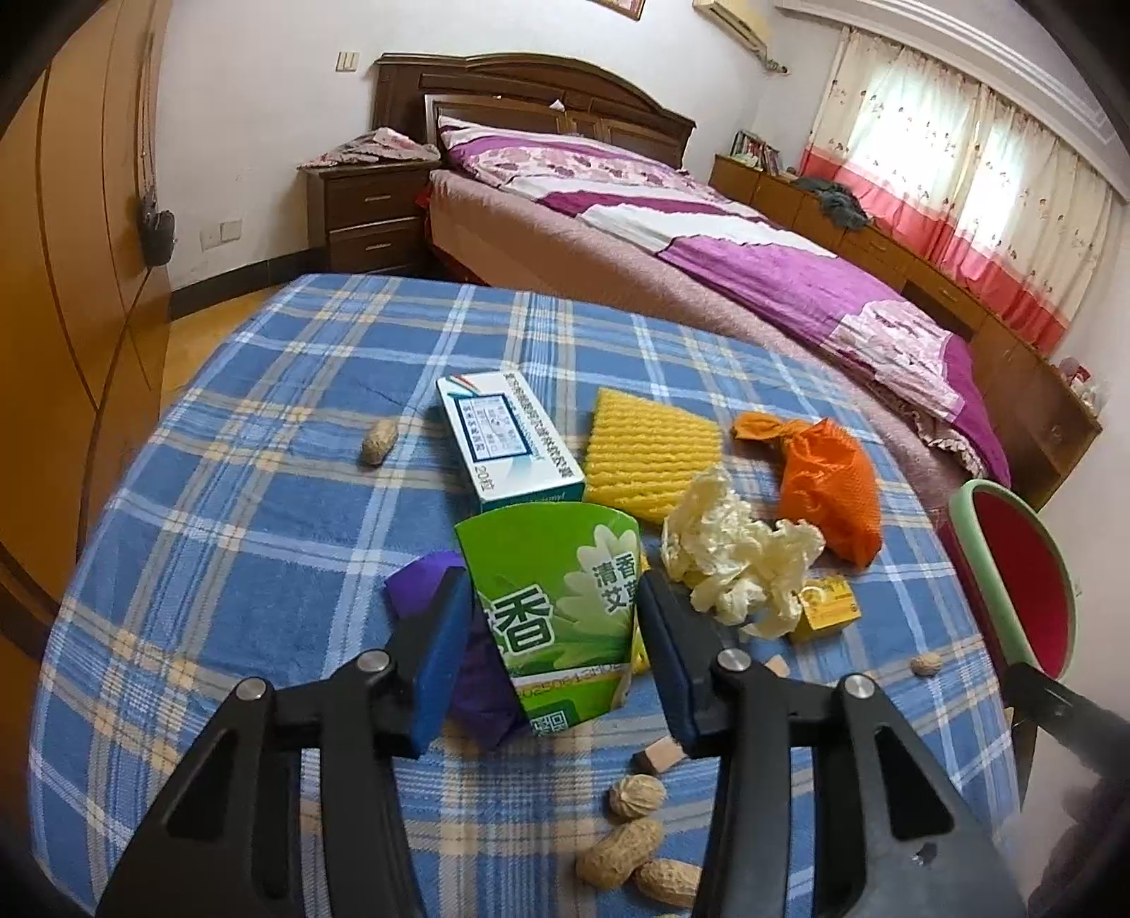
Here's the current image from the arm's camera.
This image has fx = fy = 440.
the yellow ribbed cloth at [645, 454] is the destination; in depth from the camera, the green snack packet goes farther
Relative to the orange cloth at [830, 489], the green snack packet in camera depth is closer.
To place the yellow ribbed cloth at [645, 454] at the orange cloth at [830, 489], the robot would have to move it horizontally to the right in the image.
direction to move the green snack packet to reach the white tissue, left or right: right
